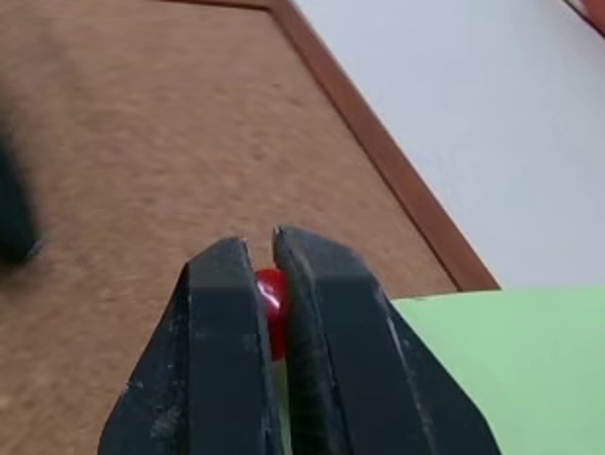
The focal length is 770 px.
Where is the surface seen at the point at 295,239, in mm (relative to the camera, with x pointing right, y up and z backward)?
(-1, -1, -101)

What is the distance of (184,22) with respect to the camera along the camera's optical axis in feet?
1.07

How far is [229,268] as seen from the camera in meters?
0.09

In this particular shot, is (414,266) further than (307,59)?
No

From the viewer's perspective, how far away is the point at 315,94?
33.4cm

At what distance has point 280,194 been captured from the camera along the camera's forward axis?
27.3 centimetres

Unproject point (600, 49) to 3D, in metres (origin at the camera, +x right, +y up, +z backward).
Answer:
(0.210, 0.127, -0.573)

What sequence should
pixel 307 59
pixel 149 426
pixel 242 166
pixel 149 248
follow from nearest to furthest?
pixel 149 426 → pixel 149 248 → pixel 242 166 → pixel 307 59

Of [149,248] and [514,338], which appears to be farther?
[149,248]

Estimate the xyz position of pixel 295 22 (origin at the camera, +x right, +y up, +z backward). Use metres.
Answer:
(-0.003, 0.097, -0.363)

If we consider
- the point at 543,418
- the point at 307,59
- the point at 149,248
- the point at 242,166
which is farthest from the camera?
the point at 307,59

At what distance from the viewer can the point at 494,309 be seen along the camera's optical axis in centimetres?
13.0

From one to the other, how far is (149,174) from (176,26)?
0.10m

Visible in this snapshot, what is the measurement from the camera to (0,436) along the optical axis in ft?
0.54

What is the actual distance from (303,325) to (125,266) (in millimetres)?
140

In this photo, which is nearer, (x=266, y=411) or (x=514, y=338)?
(x=266, y=411)

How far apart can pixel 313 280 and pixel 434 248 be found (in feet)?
0.71

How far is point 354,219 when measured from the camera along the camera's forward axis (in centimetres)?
28.7

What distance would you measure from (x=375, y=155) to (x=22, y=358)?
0.592ft

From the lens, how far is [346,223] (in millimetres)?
282

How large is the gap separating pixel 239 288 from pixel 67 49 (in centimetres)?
21.9

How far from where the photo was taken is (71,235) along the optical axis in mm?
210
